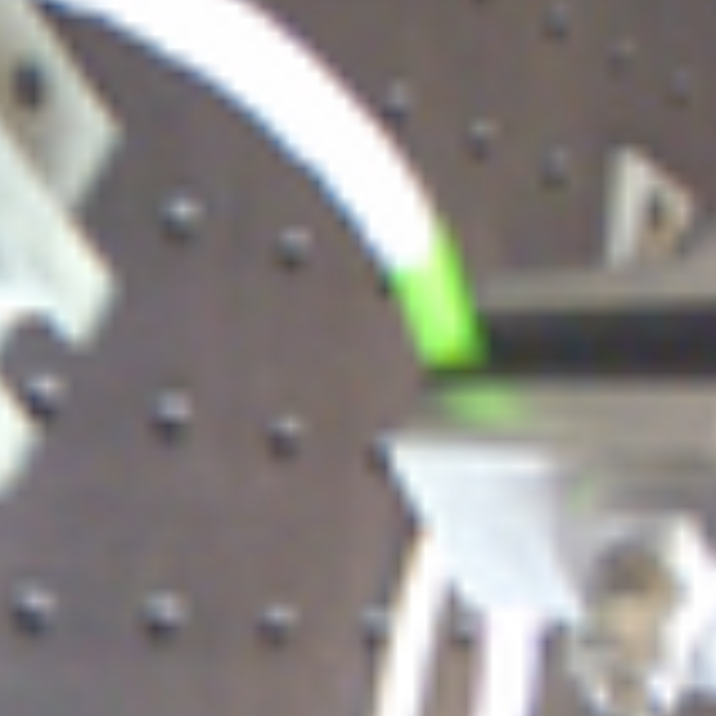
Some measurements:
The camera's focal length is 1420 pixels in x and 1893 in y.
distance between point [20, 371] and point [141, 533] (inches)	1.2
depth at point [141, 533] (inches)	8.8
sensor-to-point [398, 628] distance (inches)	10.2
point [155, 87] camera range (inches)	9.0
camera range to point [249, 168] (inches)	9.6
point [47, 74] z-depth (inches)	8.4
